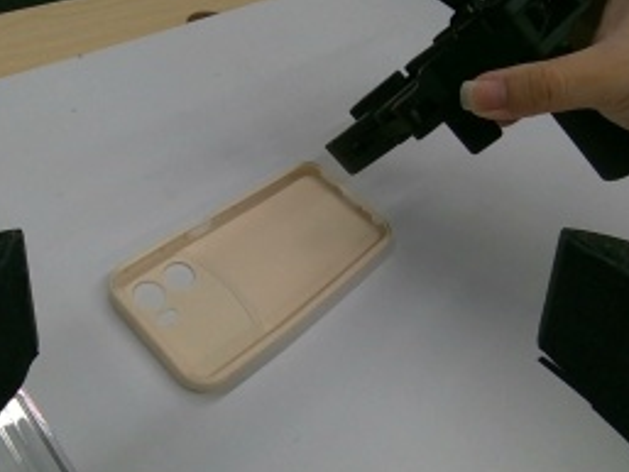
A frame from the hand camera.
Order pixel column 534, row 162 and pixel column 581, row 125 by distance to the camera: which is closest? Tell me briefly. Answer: Pixel column 581, row 125 is closest.
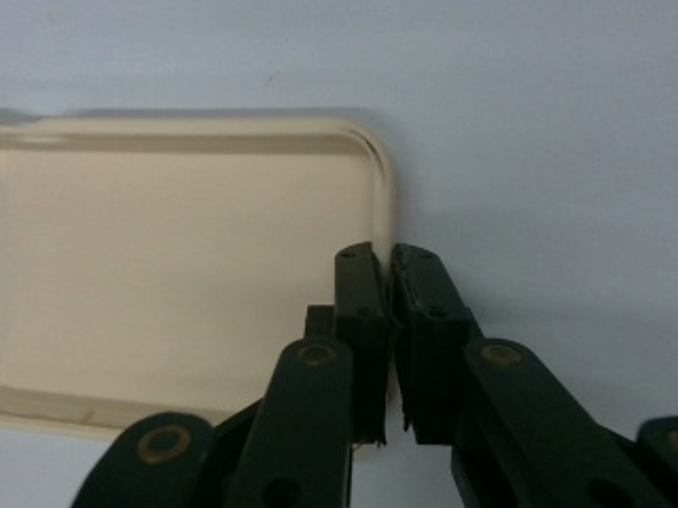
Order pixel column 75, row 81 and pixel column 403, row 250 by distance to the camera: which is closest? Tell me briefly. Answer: Pixel column 403, row 250 is closest.
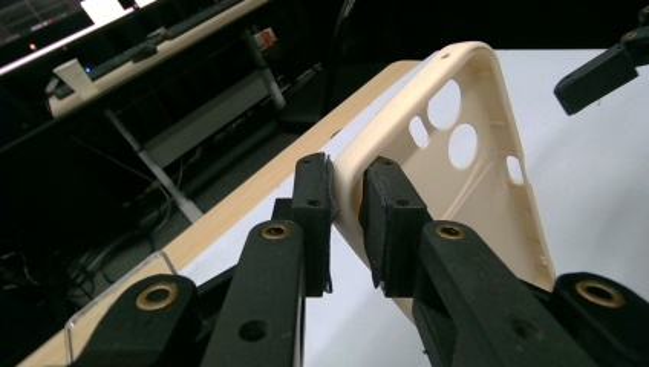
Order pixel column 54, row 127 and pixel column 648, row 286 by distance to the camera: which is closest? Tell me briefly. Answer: Pixel column 648, row 286 is closest.
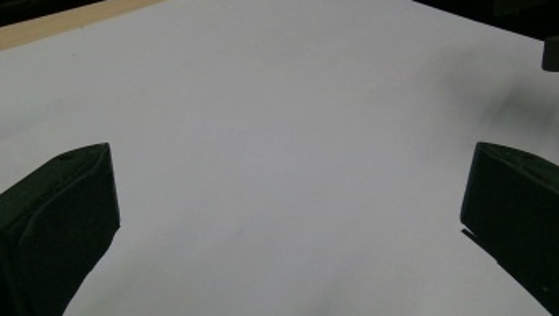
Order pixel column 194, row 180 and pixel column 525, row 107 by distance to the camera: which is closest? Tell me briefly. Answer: Pixel column 194, row 180 is closest.
